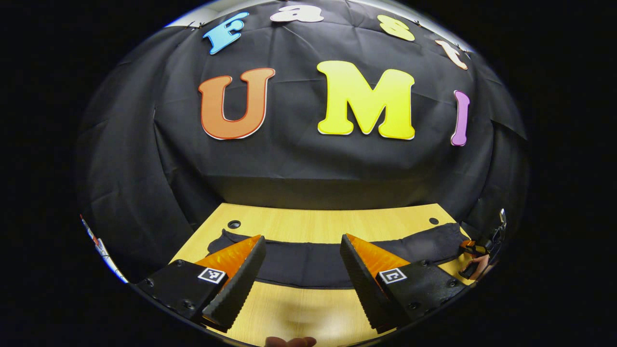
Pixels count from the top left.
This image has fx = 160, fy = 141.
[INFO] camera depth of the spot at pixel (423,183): 515mm.
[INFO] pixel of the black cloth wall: (308,159)
